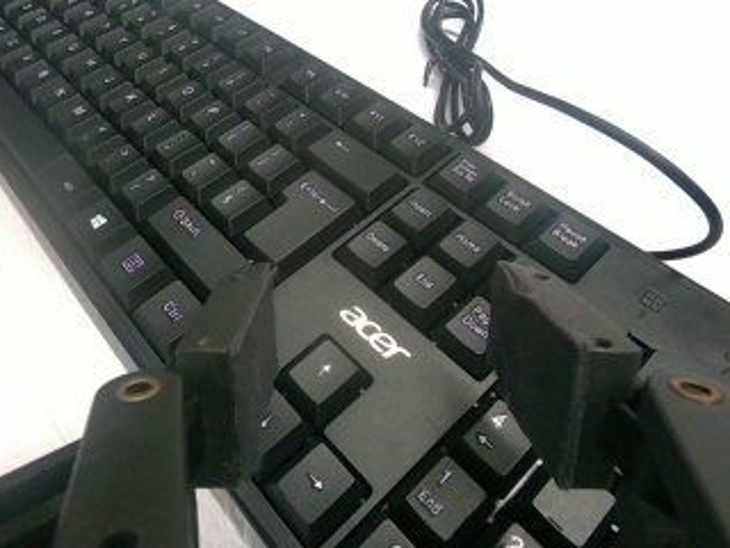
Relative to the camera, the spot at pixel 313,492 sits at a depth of 111 mm.
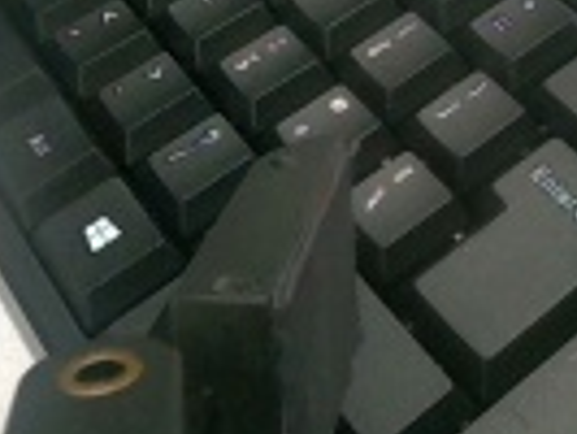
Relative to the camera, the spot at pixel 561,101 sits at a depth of 146 mm.
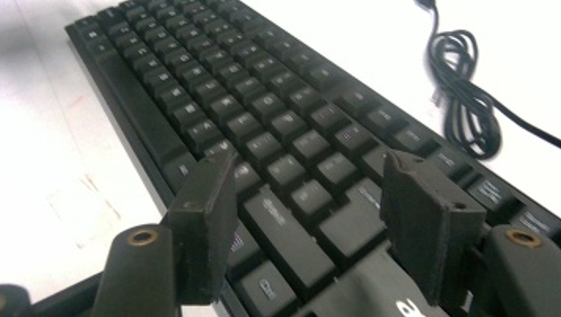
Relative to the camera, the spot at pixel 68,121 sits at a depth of 222 mm.
